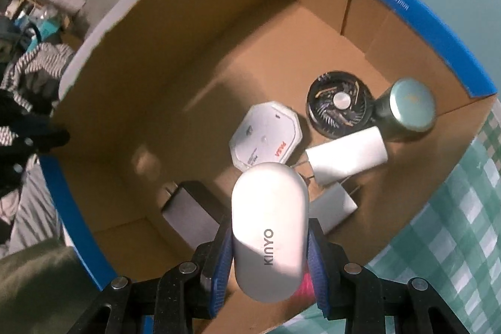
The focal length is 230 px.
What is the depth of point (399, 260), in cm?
19.3
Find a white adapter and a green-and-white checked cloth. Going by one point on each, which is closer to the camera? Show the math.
White adapter: pixel (271, 199), depth: about 9.6 cm
Green-and-white checked cloth: pixel (451, 243), depth: about 18.4 cm
Compare the depths: 9.6 < 18.4
Answer: white adapter
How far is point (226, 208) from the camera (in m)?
0.216
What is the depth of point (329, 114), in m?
0.178
